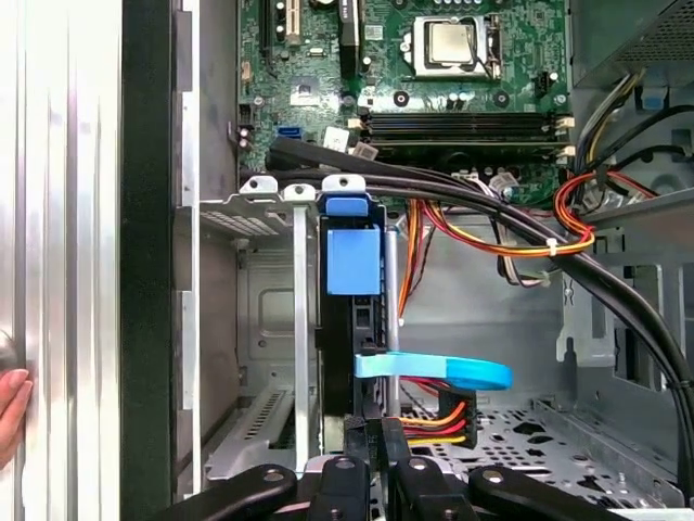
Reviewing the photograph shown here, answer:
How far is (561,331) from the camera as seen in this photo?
26.8 centimetres

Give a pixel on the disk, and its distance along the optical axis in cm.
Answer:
[352,261], 17.0 cm

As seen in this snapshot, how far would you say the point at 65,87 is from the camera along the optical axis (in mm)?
334

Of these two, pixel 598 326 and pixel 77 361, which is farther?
pixel 77 361

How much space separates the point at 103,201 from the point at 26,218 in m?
0.062

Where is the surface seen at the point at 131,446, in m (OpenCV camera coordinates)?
(-0.077, 0.064, 0.152)

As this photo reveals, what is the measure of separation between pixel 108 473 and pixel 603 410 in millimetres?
360

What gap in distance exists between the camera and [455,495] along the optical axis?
0.090 metres

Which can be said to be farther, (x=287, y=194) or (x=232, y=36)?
(x=232, y=36)

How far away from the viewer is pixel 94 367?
0.327 m

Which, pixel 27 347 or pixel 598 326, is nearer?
pixel 598 326

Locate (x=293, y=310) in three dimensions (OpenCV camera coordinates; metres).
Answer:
(-0.041, 0.034, 0.322)

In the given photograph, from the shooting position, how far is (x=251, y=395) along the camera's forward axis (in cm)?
31.7

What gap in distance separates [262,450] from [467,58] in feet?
0.956

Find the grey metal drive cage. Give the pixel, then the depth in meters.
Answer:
(267, 216), 0.216 meters

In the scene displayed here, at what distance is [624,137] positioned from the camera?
29.7 cm

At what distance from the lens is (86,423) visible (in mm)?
326

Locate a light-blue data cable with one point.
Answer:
[434, 372]

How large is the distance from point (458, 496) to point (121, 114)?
0.532 ft

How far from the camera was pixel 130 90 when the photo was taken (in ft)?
0.510
